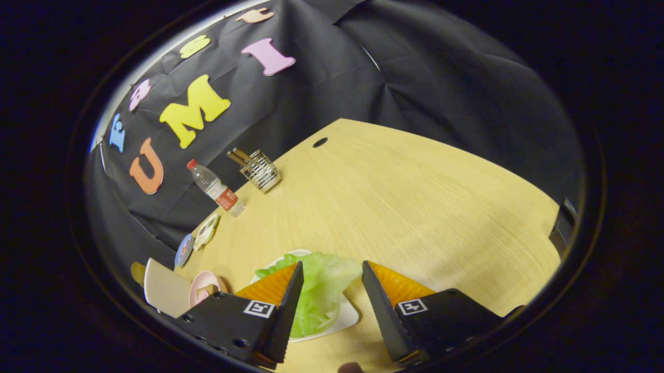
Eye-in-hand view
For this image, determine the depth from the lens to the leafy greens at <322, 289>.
It's roughly 13 cm from the lens.
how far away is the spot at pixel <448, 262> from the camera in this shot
Around 12 cm.
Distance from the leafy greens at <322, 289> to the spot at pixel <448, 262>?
That's roughly 12 cm.
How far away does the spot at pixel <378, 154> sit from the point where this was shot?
It's roughly 32 cm from the lens.
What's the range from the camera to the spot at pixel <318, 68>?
The camera is 61 cm from the spot at pixel <318, 68>.
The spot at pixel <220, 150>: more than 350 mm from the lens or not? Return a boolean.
true
